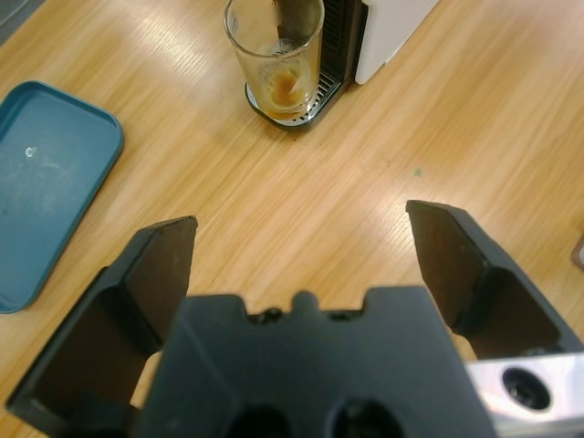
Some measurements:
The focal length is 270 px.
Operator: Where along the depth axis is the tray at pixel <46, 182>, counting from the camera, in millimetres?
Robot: That's 296 millimetres.
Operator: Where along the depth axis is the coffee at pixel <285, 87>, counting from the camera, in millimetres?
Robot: That's 221 millimetres.
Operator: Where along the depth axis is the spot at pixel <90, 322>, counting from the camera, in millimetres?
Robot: That's 65 millimetres.
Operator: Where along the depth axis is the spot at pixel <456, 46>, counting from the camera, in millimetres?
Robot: That's 301 millimetres.
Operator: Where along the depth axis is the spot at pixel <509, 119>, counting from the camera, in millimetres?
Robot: That's 286 millimetres.
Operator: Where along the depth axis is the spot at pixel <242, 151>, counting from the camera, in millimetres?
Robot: That's 295 millimetres.
